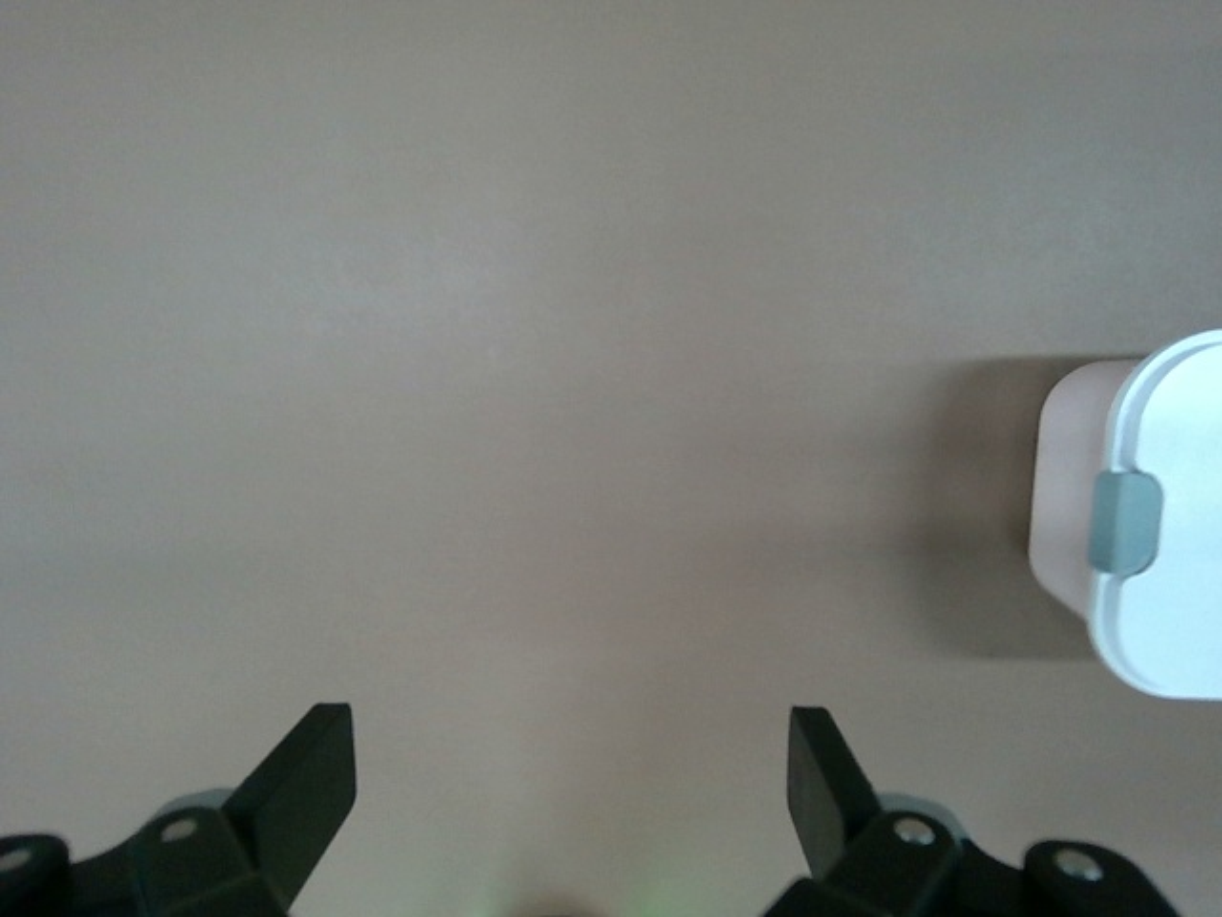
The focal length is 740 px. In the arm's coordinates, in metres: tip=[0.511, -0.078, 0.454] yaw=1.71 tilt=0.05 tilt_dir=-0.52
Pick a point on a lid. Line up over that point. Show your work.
Lid: at (1156, 520)
Where the gripper would land: (621, 472)
Error right in the picture ≈ 0.334 m
Error up in the picture ≈ -0.014 m
Picture right, in the arm's axes = (cos(yaw), sin(yaw)) = (cos(1.71), sin(1.71)) = (-0.139, 0.990)
Picture up, in the arm's axes = (-sin(yaw), cos(yaw)) = (-0.990, -0.139)
Move = error right * picture right + error up * picture up = 0.334 * (-0.139, 0.990) + (-0.014) * (-0.990, -0.139) = (-0.033, 0.333) m
Target = tip + move = (0.511, -0.078) + (-0.033, 0.333) = (0.478, 0.255) m
Length of the move = sqrt((-0.033)^2 + 0.333^2) = 0.335 m
Lined up to begin with (within 0.02 m)? 0.335 >= 0.02, so no
